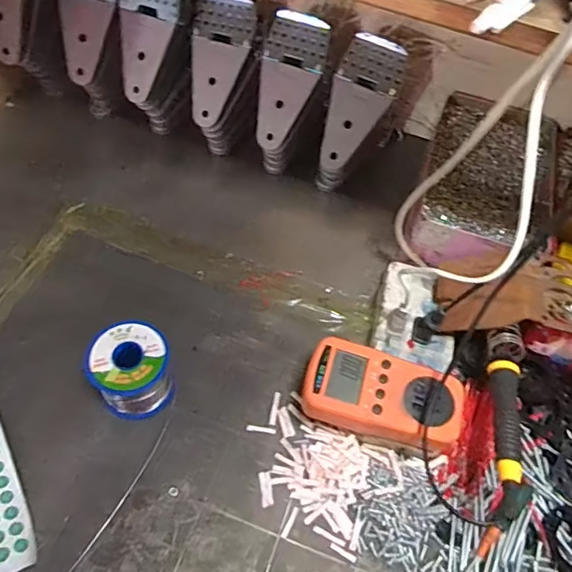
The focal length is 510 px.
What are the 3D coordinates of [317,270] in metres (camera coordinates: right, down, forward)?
(0.035, -0.018, 0.568)

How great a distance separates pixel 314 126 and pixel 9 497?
478 millimetres

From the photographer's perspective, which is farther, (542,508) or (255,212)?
(255,212)

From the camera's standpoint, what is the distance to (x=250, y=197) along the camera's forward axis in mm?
605

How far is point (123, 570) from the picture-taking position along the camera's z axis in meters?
0.389

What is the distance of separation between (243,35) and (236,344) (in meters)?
0.337

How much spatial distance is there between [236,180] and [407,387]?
334mm

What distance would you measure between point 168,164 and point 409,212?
30.6 cm

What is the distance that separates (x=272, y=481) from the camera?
43.2cm

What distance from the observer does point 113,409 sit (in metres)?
0.452

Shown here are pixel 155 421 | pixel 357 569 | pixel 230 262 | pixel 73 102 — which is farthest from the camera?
pixel 73 102

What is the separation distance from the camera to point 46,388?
45.5cm

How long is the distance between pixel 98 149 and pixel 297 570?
1.650 feet

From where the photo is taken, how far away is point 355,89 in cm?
54.5

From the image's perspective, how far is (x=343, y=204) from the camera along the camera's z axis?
0.611 m

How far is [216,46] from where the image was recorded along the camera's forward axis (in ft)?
1.840

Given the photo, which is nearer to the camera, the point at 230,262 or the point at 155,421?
the point at 155,421

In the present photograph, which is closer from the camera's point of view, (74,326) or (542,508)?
(542,508)

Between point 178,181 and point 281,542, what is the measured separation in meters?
0.408

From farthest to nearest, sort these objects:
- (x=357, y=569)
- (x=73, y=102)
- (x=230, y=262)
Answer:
(x=73, y=102)
(x=230, y=262)
(x=357, y=569)

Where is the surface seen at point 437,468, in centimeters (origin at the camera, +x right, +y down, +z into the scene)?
(12.9, 15.6, 43.6)

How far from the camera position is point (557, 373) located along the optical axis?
0.490m

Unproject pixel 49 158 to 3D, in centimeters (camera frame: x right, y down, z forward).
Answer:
(-28.2, -15.1, 60.7)
